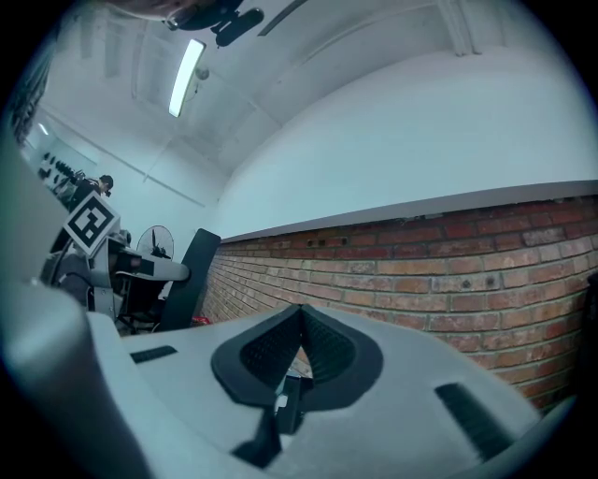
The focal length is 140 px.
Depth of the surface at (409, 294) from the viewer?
about 14.5 in

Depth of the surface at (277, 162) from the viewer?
about 46.0 in

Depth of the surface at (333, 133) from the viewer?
about 30.6 in

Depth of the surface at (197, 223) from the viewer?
about 88.2 in

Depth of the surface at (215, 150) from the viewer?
about 88.6 in

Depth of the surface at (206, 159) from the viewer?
about 96.5 in

